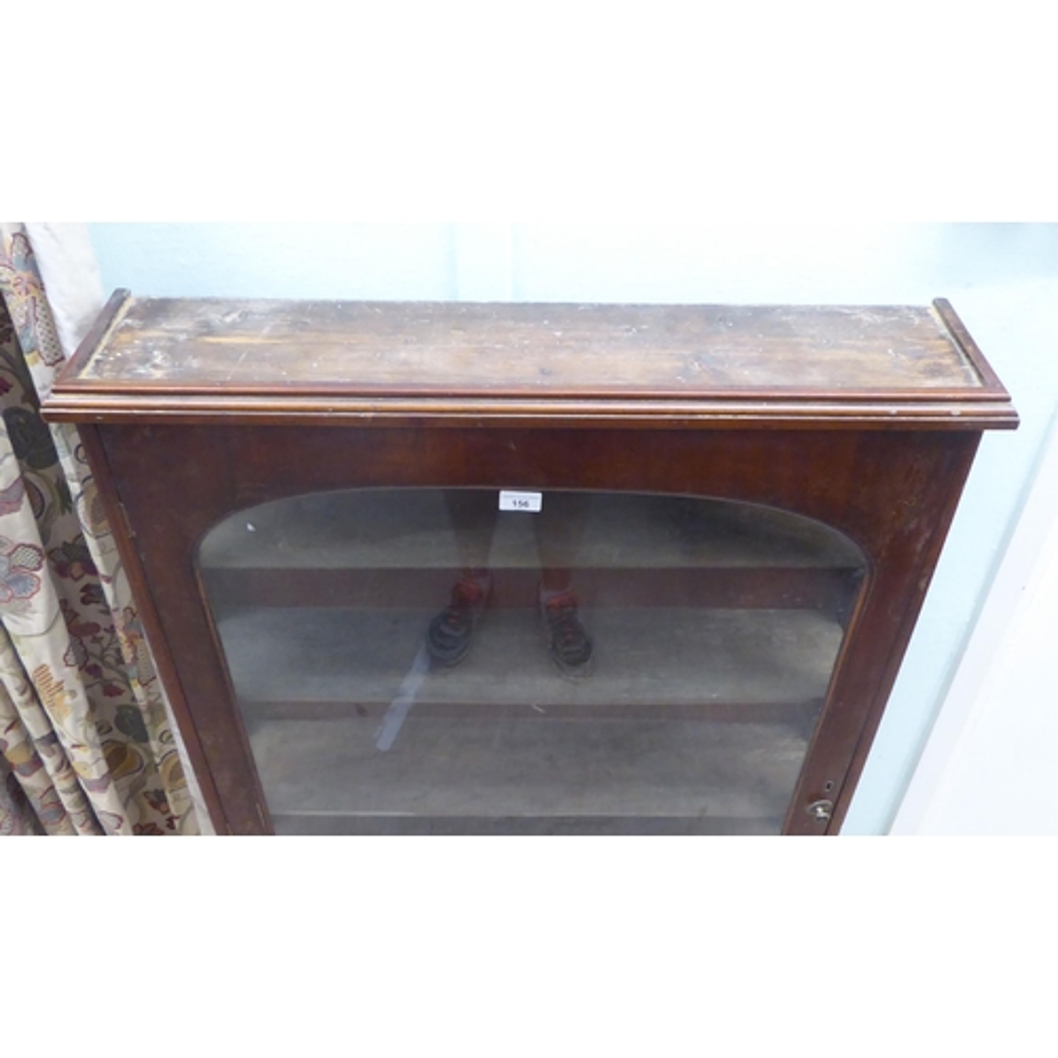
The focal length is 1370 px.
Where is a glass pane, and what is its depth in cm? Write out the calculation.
Pixel: (530, 661)
Edge pixels: (225, 648), (834, 661)
Span in pixels = sqrt((834 - 225)^2 + (661 - 648)^2) = 609 px
True span: about 67.5 cm
Distance from the camera = focal length * true span / span in pixels = 1370 * 67.5 / 609 = 151.8 cm
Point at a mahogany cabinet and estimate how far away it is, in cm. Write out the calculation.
Pixel: (553, 530)
Edge pixels: (121, 546), (934, 555)
Span in pixels = sqrt((934 - 121)^2 + (555 - 546)^2) = 813 px
True span: about 80.9 cm
Distance from the camera = focal length * true span / span in pixels = 1370 * 80.9 / 813 = 136.3 cm
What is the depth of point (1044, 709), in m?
1.705
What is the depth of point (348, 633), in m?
1.516
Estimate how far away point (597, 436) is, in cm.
125.2
